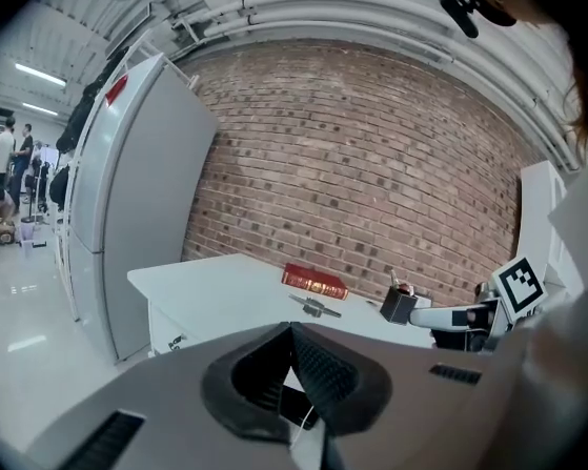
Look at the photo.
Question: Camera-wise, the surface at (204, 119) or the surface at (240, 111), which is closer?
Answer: The surface at (204, 119).

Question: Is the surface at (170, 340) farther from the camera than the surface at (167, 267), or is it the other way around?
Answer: The surface at (167, 267).

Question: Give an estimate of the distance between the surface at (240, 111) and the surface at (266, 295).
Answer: 113.1cm.

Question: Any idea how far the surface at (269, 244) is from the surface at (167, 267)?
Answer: 50.4cm.

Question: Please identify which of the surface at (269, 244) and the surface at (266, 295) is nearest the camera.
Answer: The surface at (266, 295).

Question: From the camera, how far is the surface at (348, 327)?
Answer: 40.2cm.

